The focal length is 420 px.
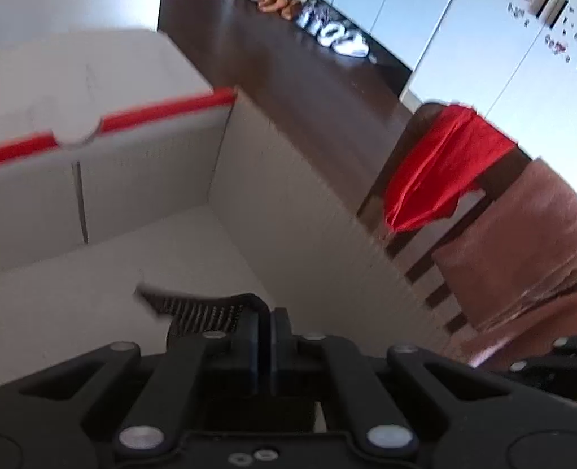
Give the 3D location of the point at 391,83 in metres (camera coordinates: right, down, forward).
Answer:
(0.530, -0.761, 2.002)

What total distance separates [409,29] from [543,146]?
826 mm

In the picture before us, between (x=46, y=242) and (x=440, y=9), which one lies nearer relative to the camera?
(x=46, y=242)

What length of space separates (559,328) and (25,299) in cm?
49.4

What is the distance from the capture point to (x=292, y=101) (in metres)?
1.696

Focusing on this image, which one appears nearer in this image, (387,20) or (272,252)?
(272,252)

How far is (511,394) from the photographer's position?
2.81 inches

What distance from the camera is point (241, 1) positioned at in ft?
7.206

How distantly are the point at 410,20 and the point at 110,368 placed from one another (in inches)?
80.19

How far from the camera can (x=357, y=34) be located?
6.773 ft

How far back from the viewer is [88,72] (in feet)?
1.214

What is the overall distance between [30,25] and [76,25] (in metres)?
0.142

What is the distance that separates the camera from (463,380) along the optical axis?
8.1 centimetres

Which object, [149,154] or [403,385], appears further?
[149,154]

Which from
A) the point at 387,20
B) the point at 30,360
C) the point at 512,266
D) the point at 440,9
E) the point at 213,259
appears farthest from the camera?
the point at 387,20

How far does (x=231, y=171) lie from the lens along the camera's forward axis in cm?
27.4

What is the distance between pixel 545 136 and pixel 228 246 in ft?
5.247

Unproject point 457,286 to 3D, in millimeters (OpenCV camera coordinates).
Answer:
(224, 69, 523)

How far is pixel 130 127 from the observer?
8.13 inches

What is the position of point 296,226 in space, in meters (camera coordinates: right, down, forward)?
(0.005, -0.004, 0.239)

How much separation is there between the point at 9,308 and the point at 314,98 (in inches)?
66.79

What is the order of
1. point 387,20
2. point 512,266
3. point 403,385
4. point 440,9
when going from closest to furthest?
1. point 403,385
2. point 512,266
3. point 440,9
4. point 387,20

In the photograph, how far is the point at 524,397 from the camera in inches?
2.69
